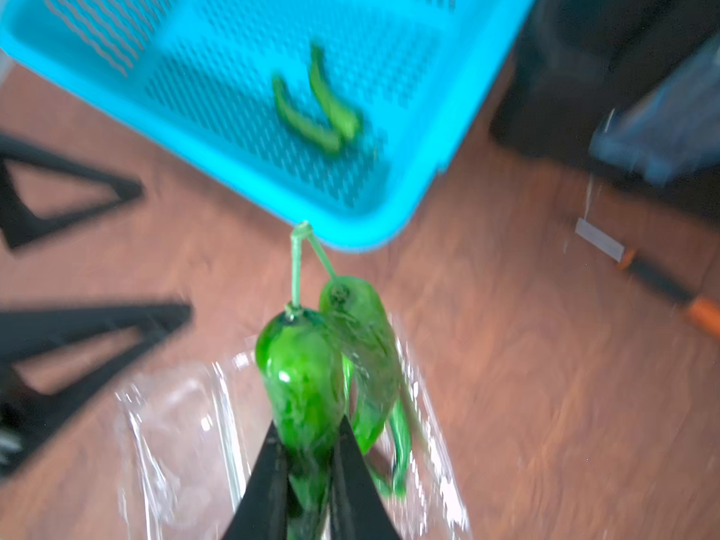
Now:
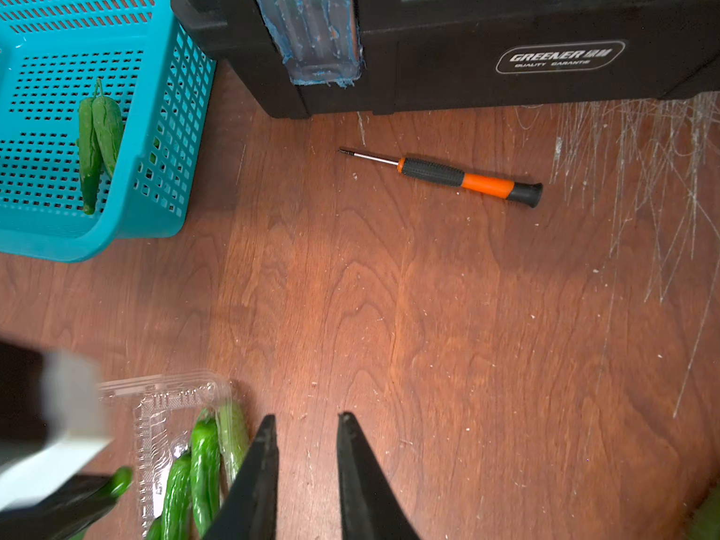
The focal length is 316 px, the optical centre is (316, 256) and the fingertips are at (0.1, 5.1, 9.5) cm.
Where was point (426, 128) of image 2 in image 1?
[661, 229]
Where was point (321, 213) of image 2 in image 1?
[515, 267]
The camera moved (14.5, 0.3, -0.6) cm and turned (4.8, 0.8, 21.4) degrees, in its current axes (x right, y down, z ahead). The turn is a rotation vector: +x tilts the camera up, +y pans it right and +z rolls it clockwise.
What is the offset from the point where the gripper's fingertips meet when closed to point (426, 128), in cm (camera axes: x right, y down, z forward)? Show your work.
Match in image 1: (661, 229)
Lens distortion: small
Corrected for the turn = (661, 229) rotated by (-4.8, -0.8, -21.4) degrees = (617, 136)
Parallax in x = 617 − 426 = 191 px
Pixels from centre = 617 − 316 = 301 px
Depth = (focal length × move right − pixels from centre × move ahead) ÷ parallax = (316 × 14.5 − 301 × (-0.6)) ÷ 191 = (4582 − (-180.6)) ÷ 191 = 4762.6 ÷ 191 = 24.9 cm
Right of the camera ≈ 8.7 cm
Down from the camera ≈ -9.4 cm
Offset = (right, down, depth) − fingertips = (8.7, -9.4, 24.9) − (0.1, 5.1, 9.5) = (8.6, -14.5, 15.4) cm
Would the fingertips close on that exact spot? no
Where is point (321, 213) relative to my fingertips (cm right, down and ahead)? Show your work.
Match in image 1: (515, 267)
Lens distortion: small
Corrected for the turn = (515, 267) rotated by (-4.8, -0.8, -21.4) degrees = (504, 221)
Parallax in x = 504 − 321 = 183 px
Pixels from centre = 504 − 316 = 188 px
Depth = (focal length × move right − pixels from centre × move ahead) ÷ parallax = (316 × 14.5 − 188 × (-0.6)) ÷ 183 = (4582 − (-112.8)) ÷ 183 = 4694.8 ÷ 183 = 25.7 cm
Right of the camera ≈ 0.4 cm
Down from the camera ≈ -3.2 cm
Offset = (right, down, depth) − fingertips = (0.4, -3.2, 25.7) − (0.1, 5.1, 9.5) = (0.3, -8.3, 16.2) cm
Would the fingertips close on that exact spot? no
